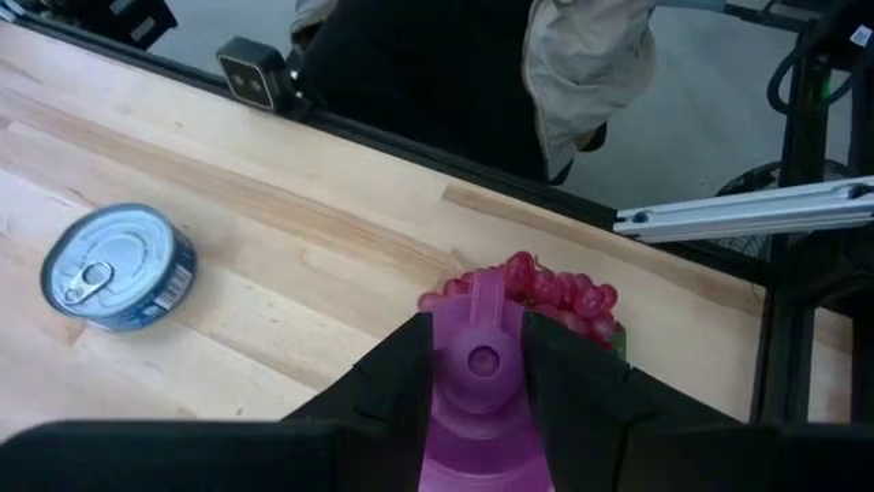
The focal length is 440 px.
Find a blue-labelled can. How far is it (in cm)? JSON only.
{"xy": [119, 265], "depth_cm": 29.2}
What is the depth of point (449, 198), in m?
0.344
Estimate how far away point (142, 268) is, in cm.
29.0
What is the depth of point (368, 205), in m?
0.342
